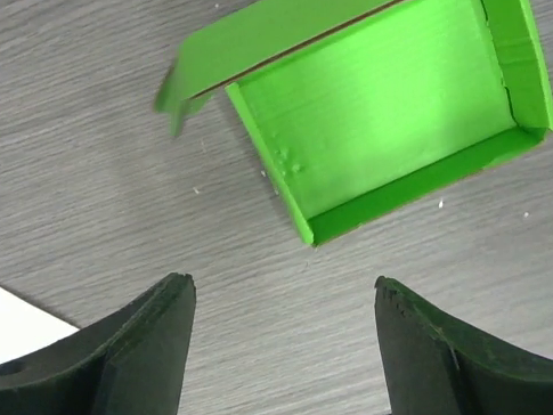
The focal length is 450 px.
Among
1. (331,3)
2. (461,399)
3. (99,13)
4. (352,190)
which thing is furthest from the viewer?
(352,190)

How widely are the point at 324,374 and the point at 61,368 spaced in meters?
0.215

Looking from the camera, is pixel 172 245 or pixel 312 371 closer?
pixel 172 245

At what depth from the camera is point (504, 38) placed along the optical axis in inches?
7.96

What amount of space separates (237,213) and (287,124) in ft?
0.170

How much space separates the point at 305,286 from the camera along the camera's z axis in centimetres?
24.6

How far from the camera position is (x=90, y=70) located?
0.208 m

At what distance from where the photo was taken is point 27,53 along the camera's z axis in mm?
205

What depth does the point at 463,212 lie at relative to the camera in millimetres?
236

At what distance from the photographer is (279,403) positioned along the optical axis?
0.270m

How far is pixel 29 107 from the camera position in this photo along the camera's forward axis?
21.2 centimetres

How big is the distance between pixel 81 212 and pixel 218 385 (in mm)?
127

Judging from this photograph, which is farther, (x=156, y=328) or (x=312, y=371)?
(x=312, y=371)

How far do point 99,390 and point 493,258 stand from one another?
227 mm

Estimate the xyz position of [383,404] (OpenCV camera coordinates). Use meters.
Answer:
(0.067, 0.124, 0.273)

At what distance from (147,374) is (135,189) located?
0.139 meters

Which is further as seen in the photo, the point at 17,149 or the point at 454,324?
the point at 17,149

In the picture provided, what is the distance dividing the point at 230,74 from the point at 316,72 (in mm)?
123

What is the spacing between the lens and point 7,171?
22.0 cm

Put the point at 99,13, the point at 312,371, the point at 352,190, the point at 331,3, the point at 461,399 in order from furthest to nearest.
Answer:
the point at 312,371
the point at 352,190
the point at 99,13
the point at 331,3
the point at 461,399

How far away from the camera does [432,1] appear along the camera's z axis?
0.667 feet

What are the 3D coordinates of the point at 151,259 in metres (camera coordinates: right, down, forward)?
(-0.066, 0.027, 0.237)

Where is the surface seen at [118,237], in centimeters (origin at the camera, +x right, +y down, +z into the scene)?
(-8.1, 1.6, 23.3)
